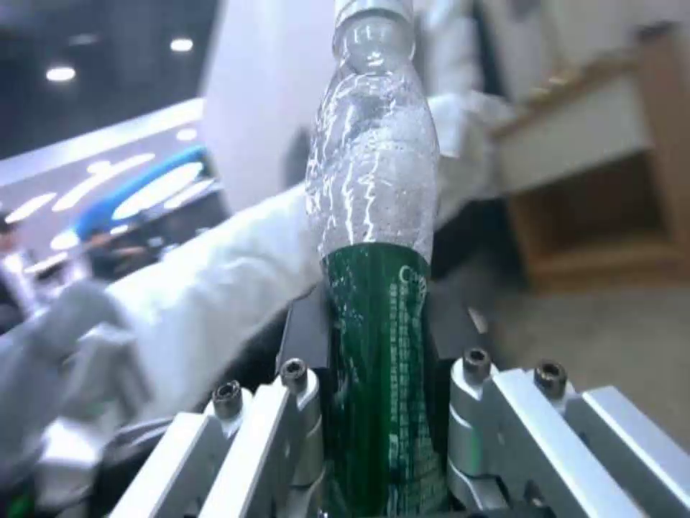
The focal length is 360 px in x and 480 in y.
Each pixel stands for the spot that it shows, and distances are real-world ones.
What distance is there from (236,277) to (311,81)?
1.838 metres

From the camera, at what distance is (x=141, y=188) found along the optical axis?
183.18 inches

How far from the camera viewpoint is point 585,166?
92.8cm

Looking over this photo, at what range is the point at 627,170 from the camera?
1084 millimetres

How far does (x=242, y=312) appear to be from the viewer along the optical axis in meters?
0.726

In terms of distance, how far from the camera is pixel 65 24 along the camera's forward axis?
370.4 centimetres

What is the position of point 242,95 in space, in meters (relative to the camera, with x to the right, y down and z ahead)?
(-0.919, -1.081, 3.162)

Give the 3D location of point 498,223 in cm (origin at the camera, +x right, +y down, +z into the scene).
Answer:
(52.7, -8.3, 120.7)

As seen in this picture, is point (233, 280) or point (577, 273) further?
point (577, 273)

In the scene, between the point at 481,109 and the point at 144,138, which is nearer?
the point at 481,109

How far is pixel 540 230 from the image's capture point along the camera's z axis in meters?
1.183

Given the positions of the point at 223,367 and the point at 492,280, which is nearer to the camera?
the point at 223,367

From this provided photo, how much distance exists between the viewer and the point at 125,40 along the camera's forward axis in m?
4.090

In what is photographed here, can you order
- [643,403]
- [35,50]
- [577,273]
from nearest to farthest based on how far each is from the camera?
1. [643,403]
2. [577,273]
3. [35,50]

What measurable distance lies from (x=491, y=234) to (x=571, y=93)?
405 millimetres

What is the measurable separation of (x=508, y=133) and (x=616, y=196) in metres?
0.416

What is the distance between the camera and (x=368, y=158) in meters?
0.125

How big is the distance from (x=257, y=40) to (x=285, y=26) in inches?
17.07

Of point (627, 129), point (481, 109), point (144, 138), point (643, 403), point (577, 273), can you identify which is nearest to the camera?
point (643, 403)

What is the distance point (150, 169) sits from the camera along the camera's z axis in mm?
4770

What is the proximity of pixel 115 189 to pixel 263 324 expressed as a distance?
4940 millimetres

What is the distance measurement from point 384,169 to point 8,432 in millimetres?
708

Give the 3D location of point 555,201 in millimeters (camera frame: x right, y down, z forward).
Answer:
(745, -145, 1237)
